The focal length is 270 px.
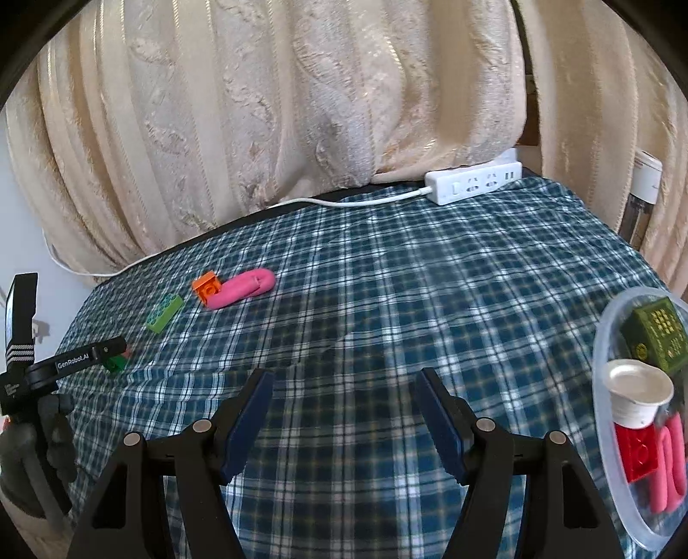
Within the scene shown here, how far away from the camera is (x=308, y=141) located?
0.328 meters

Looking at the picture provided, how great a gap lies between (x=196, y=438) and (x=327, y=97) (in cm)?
36.8

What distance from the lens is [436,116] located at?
0.333 m

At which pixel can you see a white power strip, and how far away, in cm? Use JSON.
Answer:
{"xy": [473, 183], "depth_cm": 32.8}

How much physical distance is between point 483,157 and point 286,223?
32.1 cm

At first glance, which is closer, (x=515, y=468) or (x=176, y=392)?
(x=515, y=468)

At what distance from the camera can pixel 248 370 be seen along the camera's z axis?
209 millimetres

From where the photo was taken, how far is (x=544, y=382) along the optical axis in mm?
140

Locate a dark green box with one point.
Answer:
[658, 336]

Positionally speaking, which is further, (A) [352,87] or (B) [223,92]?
(B) [223,92]

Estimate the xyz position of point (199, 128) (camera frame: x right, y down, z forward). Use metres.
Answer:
(-0.253, -0.302, 0.333)

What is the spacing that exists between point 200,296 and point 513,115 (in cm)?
47.9

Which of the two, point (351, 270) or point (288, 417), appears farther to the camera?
point (351, 270)

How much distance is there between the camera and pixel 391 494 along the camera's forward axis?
4.80 inches

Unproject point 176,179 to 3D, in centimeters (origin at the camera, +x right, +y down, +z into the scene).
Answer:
(-32.3, -23.4, 39.0)

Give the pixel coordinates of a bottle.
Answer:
[643,194]

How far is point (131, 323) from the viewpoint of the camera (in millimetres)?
326

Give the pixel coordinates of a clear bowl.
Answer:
[602, 340]

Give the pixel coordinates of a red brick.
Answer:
(639, 452)

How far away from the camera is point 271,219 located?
43.7cm

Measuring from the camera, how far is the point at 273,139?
1.181ft

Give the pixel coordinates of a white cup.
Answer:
[641,391]

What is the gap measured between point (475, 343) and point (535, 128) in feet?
1.517
